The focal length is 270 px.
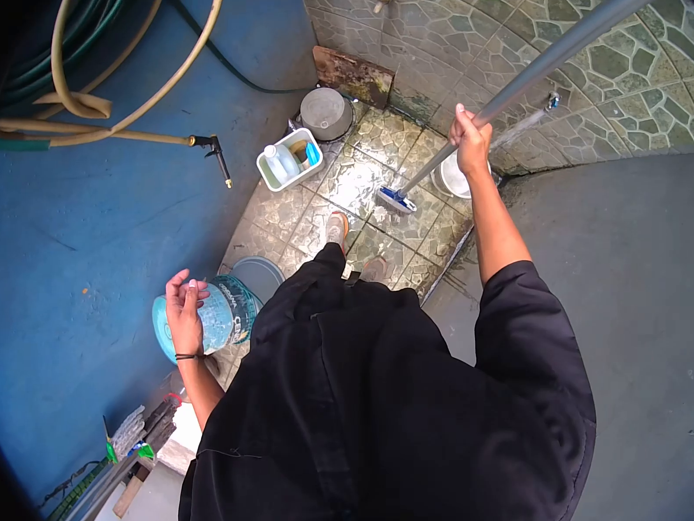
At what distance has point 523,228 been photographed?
85.0 cm

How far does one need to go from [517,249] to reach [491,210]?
0.071 metres

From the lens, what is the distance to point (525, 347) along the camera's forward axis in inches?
9.63

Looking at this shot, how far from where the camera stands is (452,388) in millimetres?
211

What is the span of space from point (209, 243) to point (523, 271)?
4.245 feet

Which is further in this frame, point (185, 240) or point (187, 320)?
point (185, 240)

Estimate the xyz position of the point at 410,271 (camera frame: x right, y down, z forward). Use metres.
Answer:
(0.342, 0.061, 1.422)

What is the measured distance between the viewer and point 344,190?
1.350 meters

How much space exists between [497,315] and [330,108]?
1.088 metres

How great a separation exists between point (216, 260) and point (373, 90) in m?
1.199

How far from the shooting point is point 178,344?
1.132 ft

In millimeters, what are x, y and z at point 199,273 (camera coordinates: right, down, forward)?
(-772, 62, 1260)

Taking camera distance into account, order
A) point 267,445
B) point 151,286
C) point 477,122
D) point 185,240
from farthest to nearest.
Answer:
point 185,240 → point 151,286 → point 477,122 → point 267,445

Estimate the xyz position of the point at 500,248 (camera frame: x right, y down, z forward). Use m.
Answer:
(0.226, -0.019, 0.353)

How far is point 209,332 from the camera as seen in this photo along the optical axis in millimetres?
888

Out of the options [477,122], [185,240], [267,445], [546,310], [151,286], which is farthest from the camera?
[185,240]

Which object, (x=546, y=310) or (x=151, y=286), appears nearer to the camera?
(x=546, y=310)

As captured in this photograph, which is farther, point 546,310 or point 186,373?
point 186,373

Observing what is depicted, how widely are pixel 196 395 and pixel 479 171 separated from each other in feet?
1.827

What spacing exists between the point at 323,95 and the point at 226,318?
3.384 feet

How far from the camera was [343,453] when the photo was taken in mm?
161

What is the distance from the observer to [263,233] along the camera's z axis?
1419 mm

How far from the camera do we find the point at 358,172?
4.295ft
